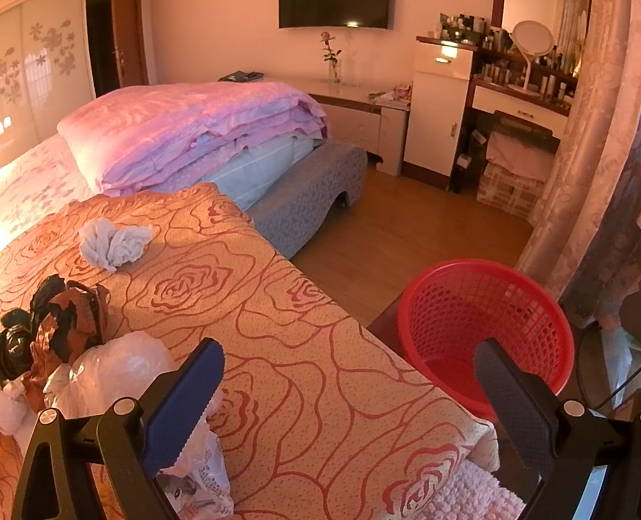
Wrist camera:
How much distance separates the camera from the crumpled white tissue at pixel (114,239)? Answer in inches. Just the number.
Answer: 10.6
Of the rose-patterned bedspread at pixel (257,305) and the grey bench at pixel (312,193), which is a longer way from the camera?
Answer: grey bench
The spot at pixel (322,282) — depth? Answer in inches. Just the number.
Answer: 43.1
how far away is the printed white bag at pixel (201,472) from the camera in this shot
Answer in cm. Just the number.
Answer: 12.8
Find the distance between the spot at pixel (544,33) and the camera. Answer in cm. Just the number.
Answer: 80.9
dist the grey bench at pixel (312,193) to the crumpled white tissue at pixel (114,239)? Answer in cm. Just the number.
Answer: 87.6
